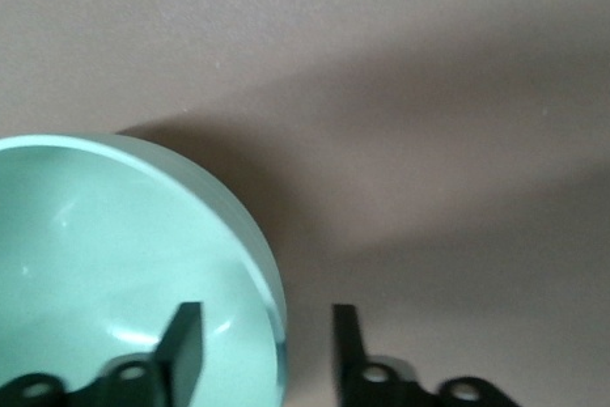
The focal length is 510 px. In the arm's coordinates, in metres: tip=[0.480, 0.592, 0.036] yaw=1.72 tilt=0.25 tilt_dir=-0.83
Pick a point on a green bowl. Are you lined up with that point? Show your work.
Green bowl: pixel (51, 251)
Spot straight below the gripper: (296, 272)
Offset right in the image ≈ -0.102 m
Offset up in the image ≈ 0.006 m
Image right, in the arm's axes = (cos(yaw), sin(yaw)) = (cos(1.72), sin(1.72)) = (-0.149, 0.989)
Image up, in the arm's axes = (-sin(yaw), cos(yaw)) = (-0.989, -0.149)
Move = offset right × image right + offset up × image up = -0.102 × (-0.149, 0.989) + 0.006 × (-0.989, -0.149) = (0.009, -0.102) m
Target = tip + move = (0.480, 0.592) + (0.009, -0.102) = (0.489, 0.490) m
Length of the move = √(0.009² + (-0.102)²) = 0.102 m
Lined up (within 0.02 m)? 0.102 ≥ 0.02, so no
